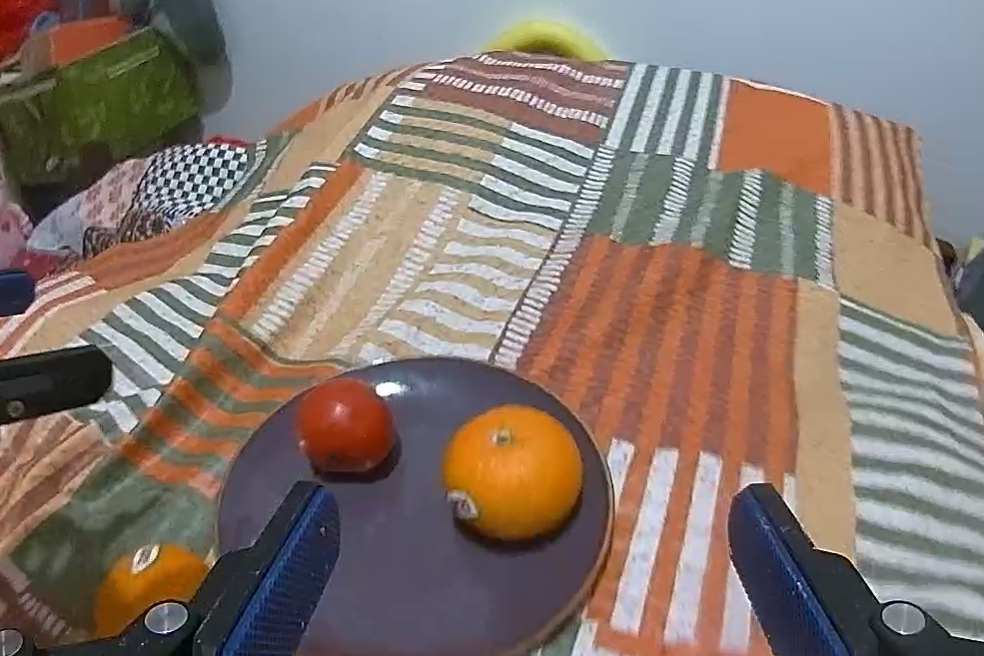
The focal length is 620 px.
### Tapping the tomato seen at (346,426) on its right side as the camera sees it: will that move the tomato seen at (346,426) away from the orange seen at (511,467)?
Yes

### Moving leftward in the image from the tomato seen at (346,426), is the gripper heading away from or toward the orange seen at (511,467)?
Away from

